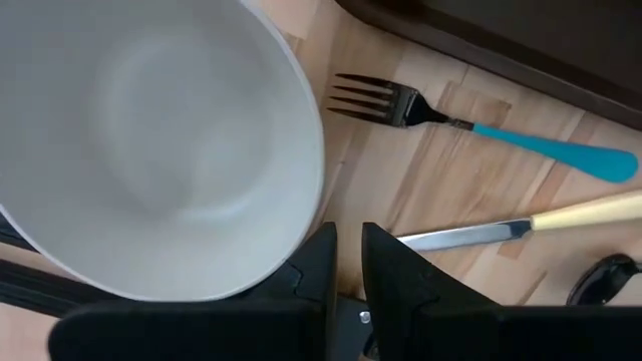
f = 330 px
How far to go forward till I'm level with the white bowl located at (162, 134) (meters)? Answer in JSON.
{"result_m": 0.113}
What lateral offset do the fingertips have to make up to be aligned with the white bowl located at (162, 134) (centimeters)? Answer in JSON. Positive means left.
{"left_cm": 11.6}
